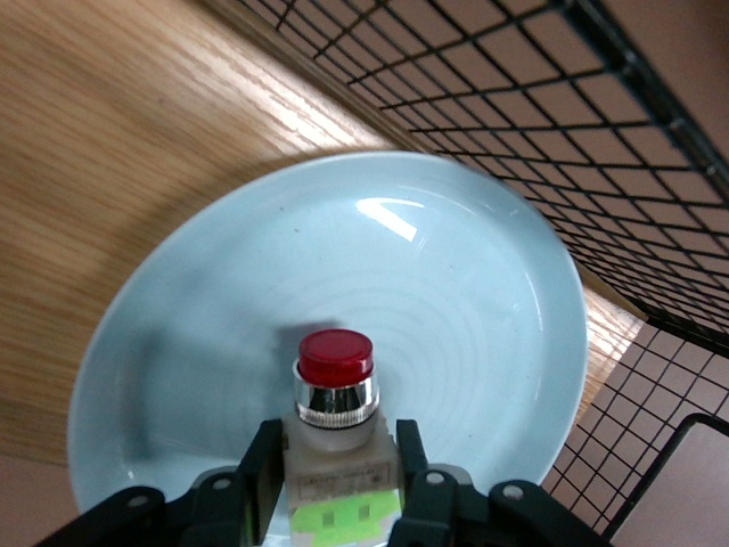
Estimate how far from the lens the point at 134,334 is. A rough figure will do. Roughly 127 millimeters
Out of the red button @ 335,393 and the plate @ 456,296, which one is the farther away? The plate
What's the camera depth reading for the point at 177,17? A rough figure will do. Roughly 117 millimeters
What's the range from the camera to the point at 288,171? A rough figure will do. Roughly 127 millimeters
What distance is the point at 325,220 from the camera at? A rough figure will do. Roughly 137 millimeters
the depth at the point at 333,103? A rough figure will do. Roughly 139 millimeters
